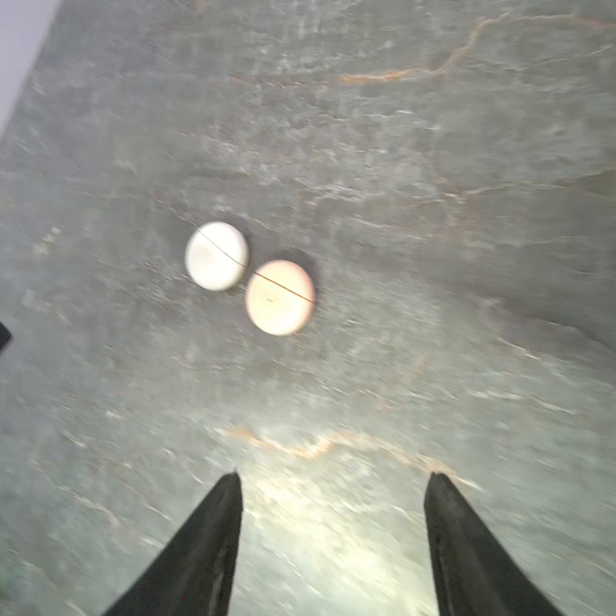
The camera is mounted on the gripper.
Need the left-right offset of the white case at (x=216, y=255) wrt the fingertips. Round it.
Should be 0.08 m to the left.
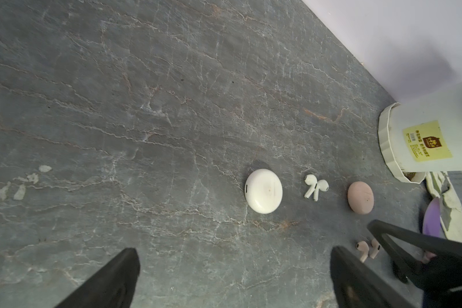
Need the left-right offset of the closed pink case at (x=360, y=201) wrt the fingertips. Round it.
Should be 0.21 m to the right.
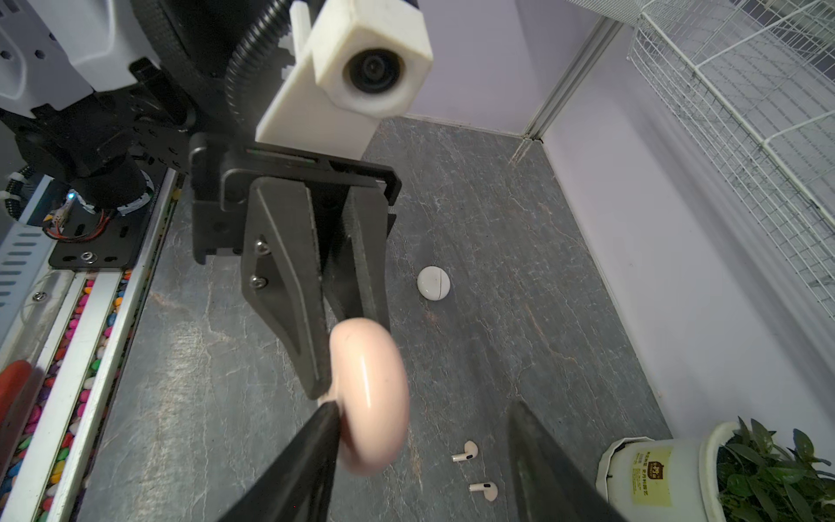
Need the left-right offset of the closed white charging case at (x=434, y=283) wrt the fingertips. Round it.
Should be 0.02 m to the right.
